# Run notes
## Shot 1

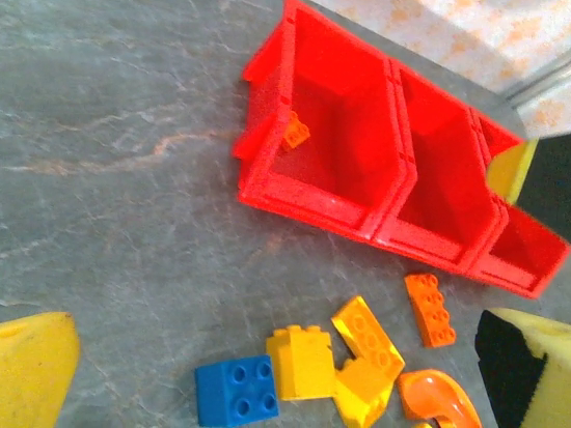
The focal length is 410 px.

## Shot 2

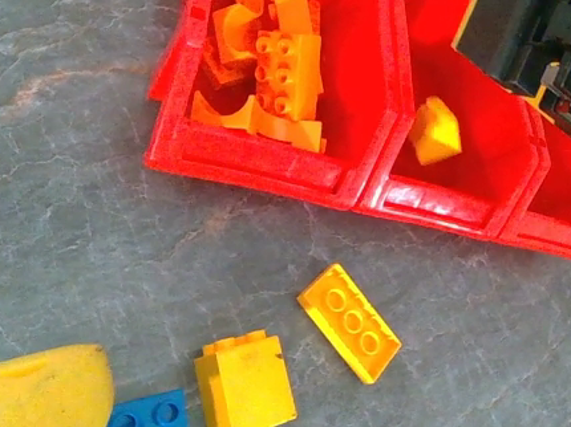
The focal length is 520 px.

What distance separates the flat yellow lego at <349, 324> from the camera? Roughly 30.1 centimeters.
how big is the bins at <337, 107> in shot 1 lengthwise Roughly 36.9 centimeters.
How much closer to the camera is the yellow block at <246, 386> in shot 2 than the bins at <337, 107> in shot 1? 19.5 centimeters.
